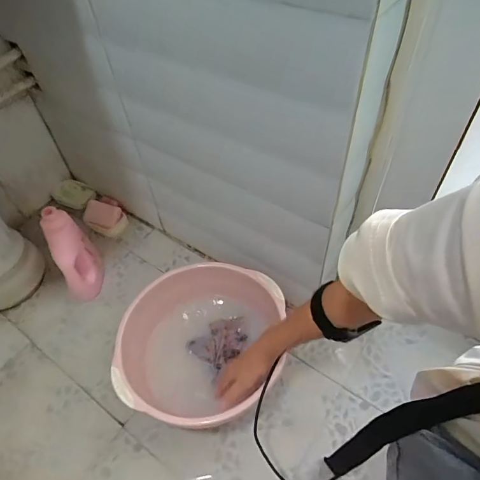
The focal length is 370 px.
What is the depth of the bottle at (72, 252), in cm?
85.9
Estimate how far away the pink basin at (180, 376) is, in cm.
74.0
